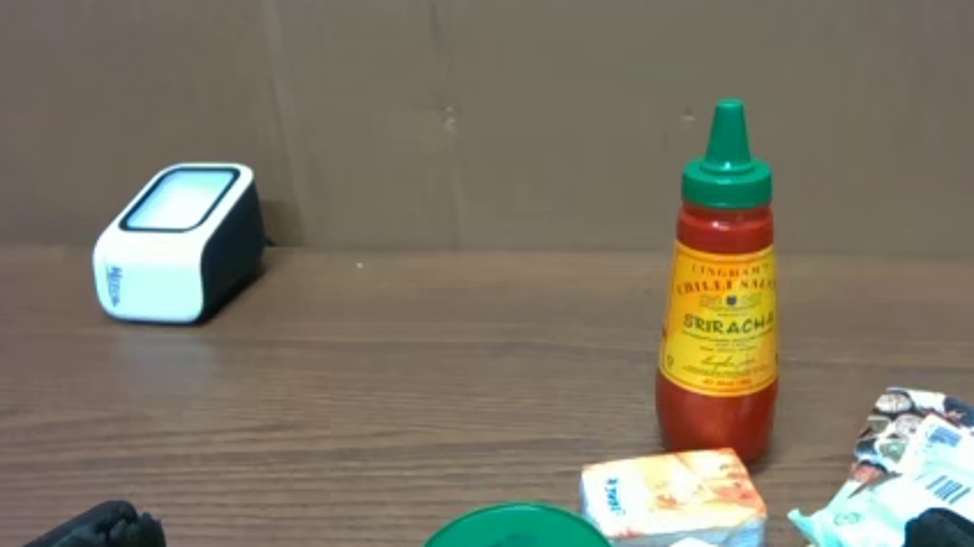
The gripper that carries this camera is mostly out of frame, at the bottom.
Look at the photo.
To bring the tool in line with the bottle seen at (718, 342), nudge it right.
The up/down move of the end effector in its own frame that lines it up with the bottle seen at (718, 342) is 11 cm down.
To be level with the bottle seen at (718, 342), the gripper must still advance 24 cm.
